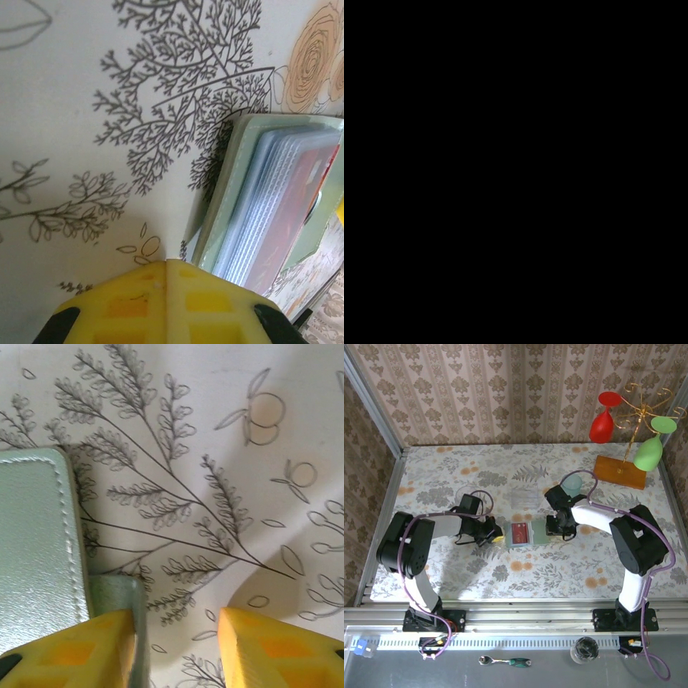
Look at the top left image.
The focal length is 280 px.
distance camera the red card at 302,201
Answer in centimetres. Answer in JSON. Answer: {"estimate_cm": 11.1}
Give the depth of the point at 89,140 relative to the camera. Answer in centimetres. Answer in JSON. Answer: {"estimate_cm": 5.4}
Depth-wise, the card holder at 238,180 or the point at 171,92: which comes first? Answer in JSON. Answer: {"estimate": "point at 171,92"}
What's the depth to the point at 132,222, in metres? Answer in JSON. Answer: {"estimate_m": 0.073}
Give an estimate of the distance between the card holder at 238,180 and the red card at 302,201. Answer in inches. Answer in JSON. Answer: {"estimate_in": 1.5}
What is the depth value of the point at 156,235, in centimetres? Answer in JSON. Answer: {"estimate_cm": 8.4}
